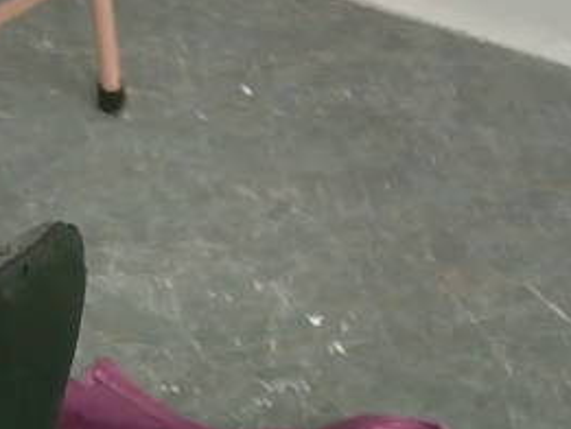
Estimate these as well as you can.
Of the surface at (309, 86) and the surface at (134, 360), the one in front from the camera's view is the surface at (134, 360).
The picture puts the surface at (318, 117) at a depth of 775 millimeters.
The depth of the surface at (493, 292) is 751 millimeters.
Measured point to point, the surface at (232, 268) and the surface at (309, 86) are 208 millimeters apart.
